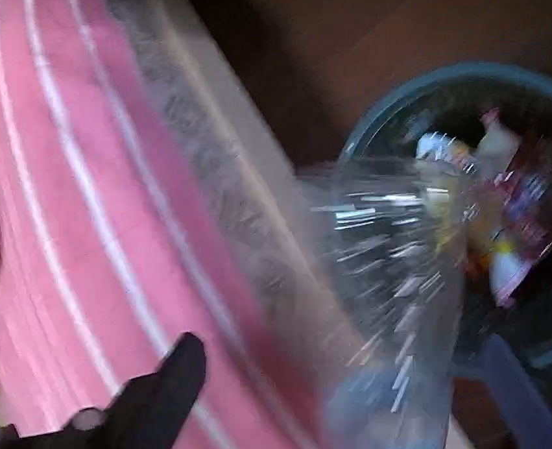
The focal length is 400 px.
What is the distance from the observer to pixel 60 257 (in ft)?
1.158

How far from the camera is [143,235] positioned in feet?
1.168

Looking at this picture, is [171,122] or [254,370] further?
[171,122]

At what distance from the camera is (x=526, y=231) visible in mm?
361

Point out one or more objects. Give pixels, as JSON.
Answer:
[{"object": "bottle", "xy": [390, 297]}]

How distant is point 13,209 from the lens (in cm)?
41.7

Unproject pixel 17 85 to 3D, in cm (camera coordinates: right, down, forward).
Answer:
(-31.3, -16.0, 37.9)

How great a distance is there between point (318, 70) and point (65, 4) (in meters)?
0.437

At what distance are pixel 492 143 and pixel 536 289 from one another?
0.178 meters

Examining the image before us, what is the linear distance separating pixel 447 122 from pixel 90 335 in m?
0.415

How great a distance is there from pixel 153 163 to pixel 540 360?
0.405 metres

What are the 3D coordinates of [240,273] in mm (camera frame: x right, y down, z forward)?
(-35, 48, 390)

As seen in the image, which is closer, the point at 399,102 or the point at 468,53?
the point at 399,102

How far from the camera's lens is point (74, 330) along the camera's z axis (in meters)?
0.357

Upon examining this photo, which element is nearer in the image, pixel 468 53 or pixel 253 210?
pixel 253 210

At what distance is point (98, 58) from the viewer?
406 mm

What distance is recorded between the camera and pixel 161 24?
1.682ft

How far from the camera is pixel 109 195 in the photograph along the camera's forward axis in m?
0.361
